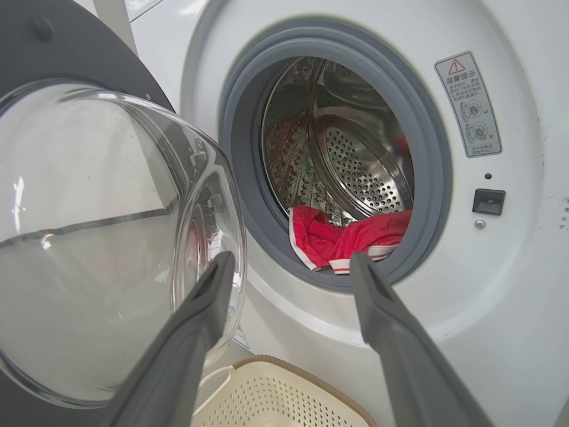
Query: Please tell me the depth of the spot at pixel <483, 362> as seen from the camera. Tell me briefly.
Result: About 26.9cm from the camera.
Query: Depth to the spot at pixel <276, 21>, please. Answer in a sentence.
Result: The spot at pixel <276, 21> sits about 29.0cm away.
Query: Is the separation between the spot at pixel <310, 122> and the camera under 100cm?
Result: Yes
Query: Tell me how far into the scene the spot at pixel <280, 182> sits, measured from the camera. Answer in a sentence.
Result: It's about 54.2cm away.
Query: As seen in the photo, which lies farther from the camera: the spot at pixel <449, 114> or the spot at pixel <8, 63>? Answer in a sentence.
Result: I think the spot at pixel <449, 114>.
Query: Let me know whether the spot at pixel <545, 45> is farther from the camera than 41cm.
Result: No
